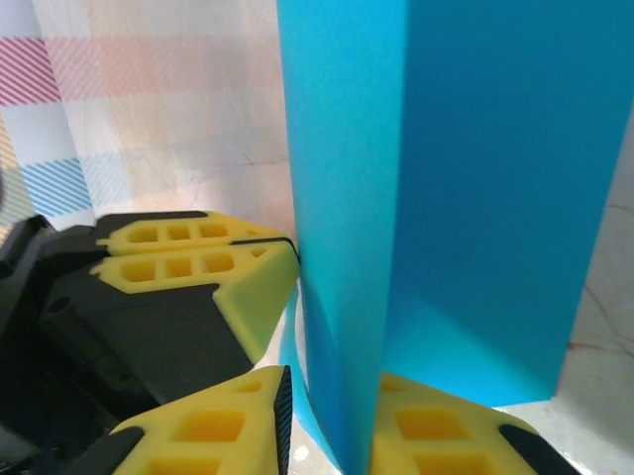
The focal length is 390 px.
The distance between the lens and point (67,121) is 608 millimeters.
The direct distance between point (214,344) and point (67,231) works out to 66 millimeters.
Seen from the camera, point (22,394) lies at a depth of 96 millimeters.
Point (397,452) is at a depth of 57 millimeters.
Compared with point (206,52), point (72,141) is farther from the lens by 453 millimeters.
Measured from the camera, point (214,344) is 121 millimeters away.
The range from the camera to point (67,231) is 133 millimeters.
